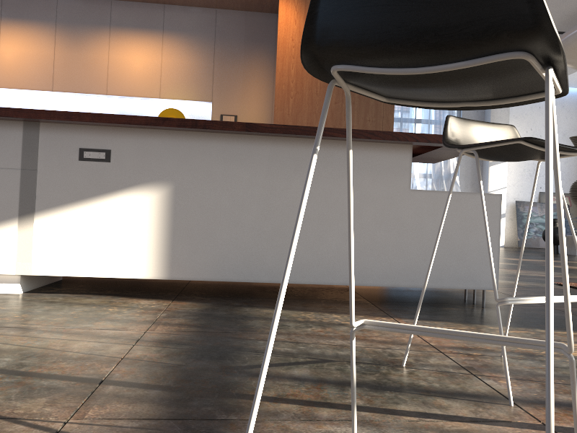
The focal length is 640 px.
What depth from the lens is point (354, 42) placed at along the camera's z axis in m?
0.94

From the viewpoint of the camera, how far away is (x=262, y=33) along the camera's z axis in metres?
6.16

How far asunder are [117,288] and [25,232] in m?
0.68

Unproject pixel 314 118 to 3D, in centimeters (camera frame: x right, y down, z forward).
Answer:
(23, -86, 564)

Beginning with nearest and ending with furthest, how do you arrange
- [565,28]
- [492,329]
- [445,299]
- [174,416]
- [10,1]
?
[174,416], [492,329], [445,299], [10,1], [565,28]

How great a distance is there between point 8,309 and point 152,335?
2.98 ft

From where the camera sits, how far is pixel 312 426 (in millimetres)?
1444

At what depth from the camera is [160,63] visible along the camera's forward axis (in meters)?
6.10

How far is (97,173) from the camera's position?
345 centimetres

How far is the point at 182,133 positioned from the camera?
11.4 feet

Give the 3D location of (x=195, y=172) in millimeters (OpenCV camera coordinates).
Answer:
(-503, -240, 3483)

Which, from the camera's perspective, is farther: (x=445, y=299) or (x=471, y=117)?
(x=471, y=117)

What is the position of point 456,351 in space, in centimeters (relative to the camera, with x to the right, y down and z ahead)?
(62, 50, 234)

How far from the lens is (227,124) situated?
337cm

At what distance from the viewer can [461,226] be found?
3.58m

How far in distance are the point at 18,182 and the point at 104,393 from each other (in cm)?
210

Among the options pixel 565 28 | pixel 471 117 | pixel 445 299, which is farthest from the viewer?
pixel 471 117

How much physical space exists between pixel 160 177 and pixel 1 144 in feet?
2.72

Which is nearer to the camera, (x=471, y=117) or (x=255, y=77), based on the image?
(x=255, y=77)

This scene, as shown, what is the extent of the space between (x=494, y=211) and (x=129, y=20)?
4.08 meters

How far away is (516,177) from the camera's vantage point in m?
15.3

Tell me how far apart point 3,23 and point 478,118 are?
11749 mm
